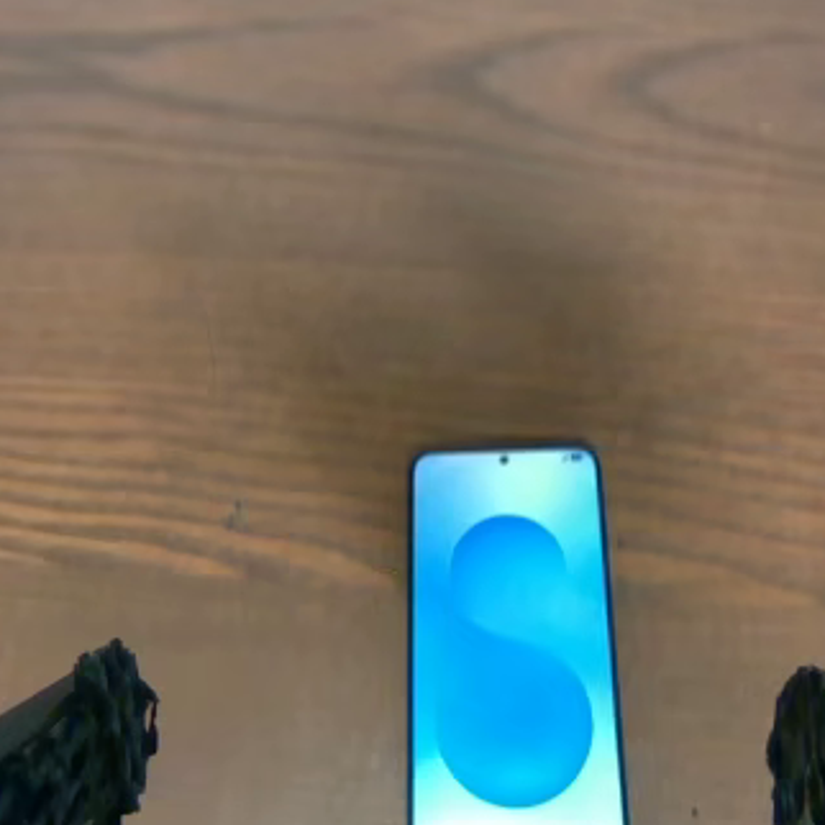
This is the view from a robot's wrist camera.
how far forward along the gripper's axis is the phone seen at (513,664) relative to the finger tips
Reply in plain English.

For the fingertips to be even with the phone seen at (513,664), the arm must advance 161 millimetres.

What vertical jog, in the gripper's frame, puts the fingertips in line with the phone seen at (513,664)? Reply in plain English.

The TCP, moving up or down in the gripper's own frame to center on the phone seen at (513,664), needs to go 139 millimetres down.

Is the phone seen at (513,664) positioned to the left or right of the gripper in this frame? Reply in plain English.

In this image, the phone seen at (513,664) sits on the gripper's right.

